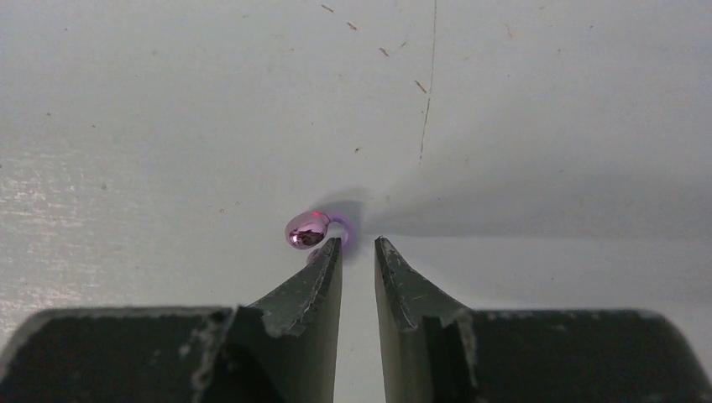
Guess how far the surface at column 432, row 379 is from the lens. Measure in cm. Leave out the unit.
4.7

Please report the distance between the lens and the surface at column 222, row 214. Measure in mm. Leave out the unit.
159

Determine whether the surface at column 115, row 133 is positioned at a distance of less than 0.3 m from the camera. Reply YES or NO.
YES

